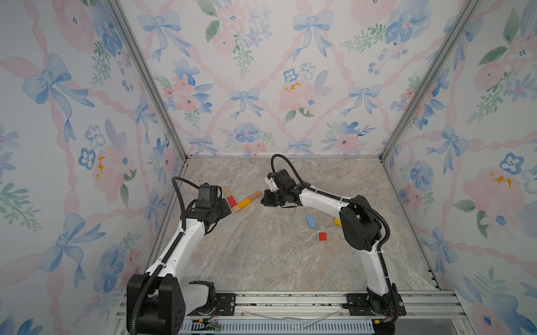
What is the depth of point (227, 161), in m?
1.211
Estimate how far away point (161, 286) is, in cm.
40.4
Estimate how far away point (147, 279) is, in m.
0.416
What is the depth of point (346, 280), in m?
0.815
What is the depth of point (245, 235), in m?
0.930
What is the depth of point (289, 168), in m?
1.179
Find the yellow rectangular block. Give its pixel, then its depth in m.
(244, 203), 1.027 m
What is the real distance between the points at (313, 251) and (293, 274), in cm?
12.9
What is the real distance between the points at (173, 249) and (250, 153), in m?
0.854
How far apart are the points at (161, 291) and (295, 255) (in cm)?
57.9
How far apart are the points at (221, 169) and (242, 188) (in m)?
0.184
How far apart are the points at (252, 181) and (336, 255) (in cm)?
54.3
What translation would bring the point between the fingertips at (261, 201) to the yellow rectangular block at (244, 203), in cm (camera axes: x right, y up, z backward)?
-8.5, -1.4, -6.7
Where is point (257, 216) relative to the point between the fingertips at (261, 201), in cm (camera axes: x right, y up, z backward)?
-1.7, -7.5, -2.8
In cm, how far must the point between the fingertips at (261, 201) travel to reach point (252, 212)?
8.2
